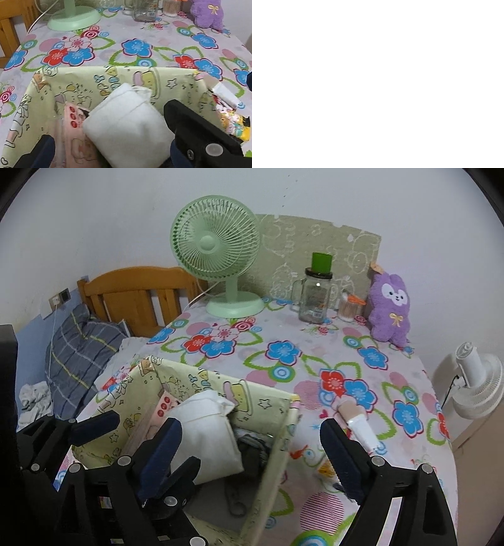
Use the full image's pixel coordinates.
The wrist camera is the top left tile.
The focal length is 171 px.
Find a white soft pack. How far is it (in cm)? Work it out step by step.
Pixel: (126, 135)
Endpoints: (103, 156), (159, 112)
Size in the image = √((159 - 103)² + (156 - 112)²) = 71 px
True size ≈ 7.0 cm
Distance = focal length × true size / size in the image = 171 × 7.0 / 71 = 16.9 cm
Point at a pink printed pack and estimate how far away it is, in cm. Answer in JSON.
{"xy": [79, 138], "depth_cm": 17.2}
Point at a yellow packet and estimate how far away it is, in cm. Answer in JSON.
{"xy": [234, 121], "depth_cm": 21.7}
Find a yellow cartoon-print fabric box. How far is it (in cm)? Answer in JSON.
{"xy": [82, 77], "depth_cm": 19.0}
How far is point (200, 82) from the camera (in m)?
0.173
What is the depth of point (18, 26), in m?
0.604
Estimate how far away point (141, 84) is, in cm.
19.7
